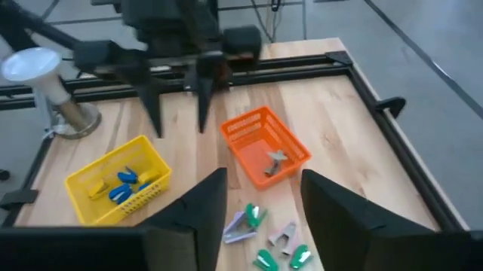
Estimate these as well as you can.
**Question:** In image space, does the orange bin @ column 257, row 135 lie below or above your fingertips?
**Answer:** above

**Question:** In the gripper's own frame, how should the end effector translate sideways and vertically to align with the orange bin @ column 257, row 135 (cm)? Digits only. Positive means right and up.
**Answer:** (2.3, -12.9)

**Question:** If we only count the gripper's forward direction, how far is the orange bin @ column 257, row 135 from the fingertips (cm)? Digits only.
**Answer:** 40.4

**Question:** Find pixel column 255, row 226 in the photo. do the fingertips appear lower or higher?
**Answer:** higher

